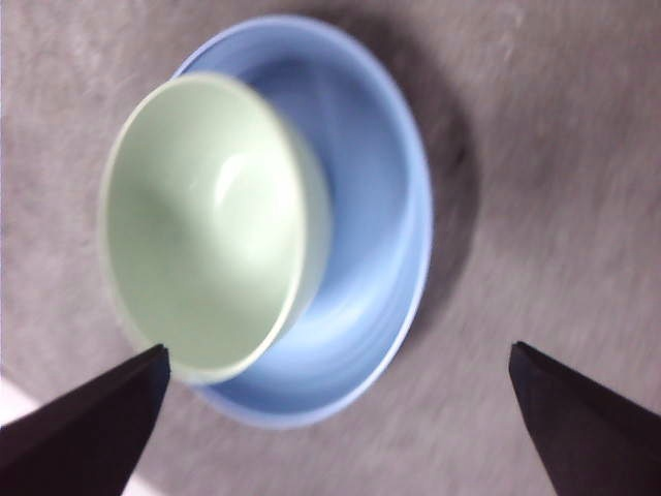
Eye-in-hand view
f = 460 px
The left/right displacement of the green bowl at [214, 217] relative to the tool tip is 7 centimetres to the left.
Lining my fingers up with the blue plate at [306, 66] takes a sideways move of 2 centimetres to the left.
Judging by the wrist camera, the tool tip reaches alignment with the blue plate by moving up.
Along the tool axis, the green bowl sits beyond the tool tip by 16 centimetres.
